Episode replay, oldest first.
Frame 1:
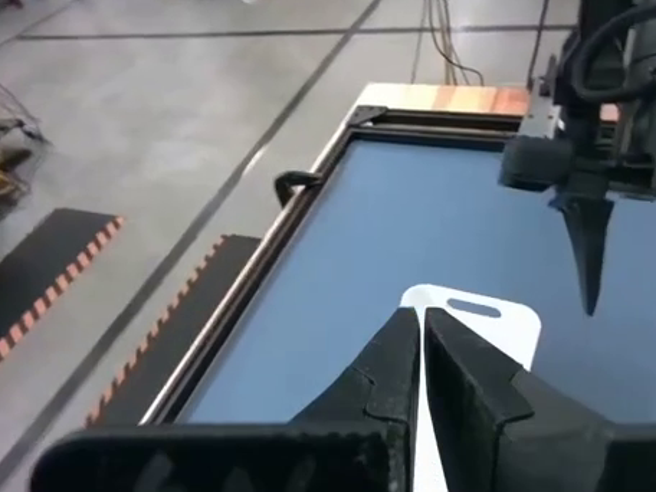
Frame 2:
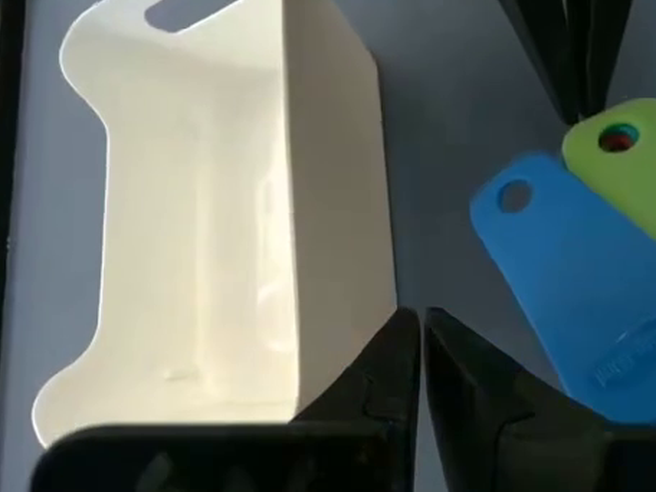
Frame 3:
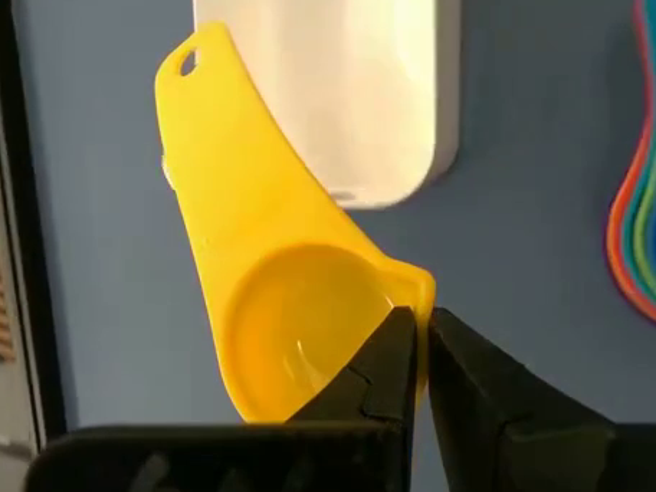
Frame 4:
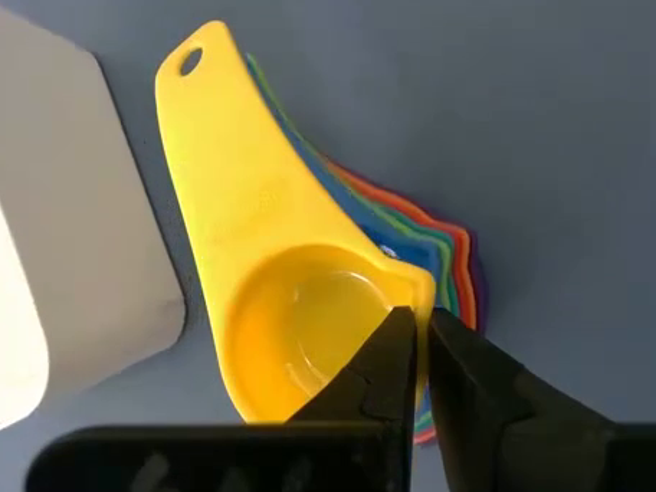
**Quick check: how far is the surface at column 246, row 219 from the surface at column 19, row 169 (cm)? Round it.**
About 12cm.

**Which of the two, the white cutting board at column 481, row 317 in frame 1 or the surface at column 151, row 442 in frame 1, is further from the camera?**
The white cutting board at column 481, row 317 in frame 1 is the more distant one.

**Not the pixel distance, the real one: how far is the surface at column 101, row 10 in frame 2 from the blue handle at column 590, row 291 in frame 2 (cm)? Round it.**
Around 25cm, point to point.

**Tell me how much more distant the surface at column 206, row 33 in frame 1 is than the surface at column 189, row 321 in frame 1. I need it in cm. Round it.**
by 233cm

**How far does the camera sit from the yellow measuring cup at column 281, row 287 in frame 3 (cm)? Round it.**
Approximately 12cm.

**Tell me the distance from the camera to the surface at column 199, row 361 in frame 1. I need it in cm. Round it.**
Its depth is about 59cm.

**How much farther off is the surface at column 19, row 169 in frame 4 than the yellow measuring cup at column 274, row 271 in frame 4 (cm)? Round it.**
The surface at column 19, row 169 in frame 4 sits 7cm further back.

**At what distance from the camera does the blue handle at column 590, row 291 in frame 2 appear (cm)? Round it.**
10cm from the camera.

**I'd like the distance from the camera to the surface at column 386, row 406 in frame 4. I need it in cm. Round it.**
Estimated at 6cm.

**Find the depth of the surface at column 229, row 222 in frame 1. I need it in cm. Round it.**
Approximately 235cm.

